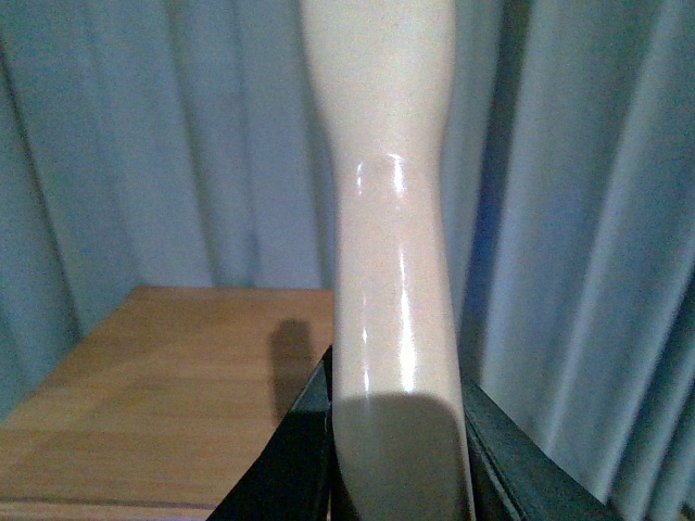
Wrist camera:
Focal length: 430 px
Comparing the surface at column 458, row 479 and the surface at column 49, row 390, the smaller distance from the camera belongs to the surface at column 458, row 479.
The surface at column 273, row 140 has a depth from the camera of 620 mm.
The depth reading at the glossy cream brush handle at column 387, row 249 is 82 mm.
